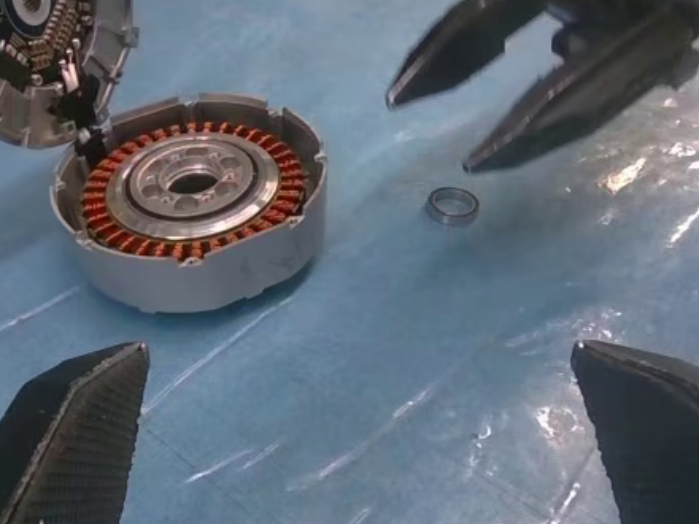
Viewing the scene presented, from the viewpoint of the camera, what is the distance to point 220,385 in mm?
180

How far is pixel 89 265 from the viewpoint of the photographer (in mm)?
192

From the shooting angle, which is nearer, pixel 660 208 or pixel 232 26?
pixel 660 208

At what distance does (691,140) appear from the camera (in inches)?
11.05

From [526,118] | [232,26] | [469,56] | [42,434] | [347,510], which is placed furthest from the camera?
[232,26]

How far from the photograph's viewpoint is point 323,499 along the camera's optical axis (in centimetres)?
15.6

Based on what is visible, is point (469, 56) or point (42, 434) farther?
point (469, 56)

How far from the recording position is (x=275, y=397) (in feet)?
0.584

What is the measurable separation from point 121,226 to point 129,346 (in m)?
0.116

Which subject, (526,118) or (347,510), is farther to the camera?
(526,118)

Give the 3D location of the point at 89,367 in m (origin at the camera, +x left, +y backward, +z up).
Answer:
(0.035, -0.082, -0.014)

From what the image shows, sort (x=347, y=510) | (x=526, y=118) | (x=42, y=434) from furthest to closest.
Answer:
(x=526, y=118), (x=347, y=510), (x=42, y=434)

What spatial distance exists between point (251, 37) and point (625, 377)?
28.9cm

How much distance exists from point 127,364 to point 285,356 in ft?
0.326

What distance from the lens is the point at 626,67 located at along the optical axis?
0.641 feet

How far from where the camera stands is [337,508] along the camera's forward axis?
0.508ft

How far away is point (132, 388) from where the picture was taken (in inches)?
3.68

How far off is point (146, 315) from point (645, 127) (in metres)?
0.222

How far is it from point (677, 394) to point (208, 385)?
0.131 meters

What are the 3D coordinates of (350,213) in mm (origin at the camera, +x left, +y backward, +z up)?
(0, -237, 18)

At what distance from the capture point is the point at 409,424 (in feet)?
0.569

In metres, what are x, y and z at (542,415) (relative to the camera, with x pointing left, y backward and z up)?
(-0.053, -0.177, -0.043)

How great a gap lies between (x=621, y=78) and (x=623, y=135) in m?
0.092
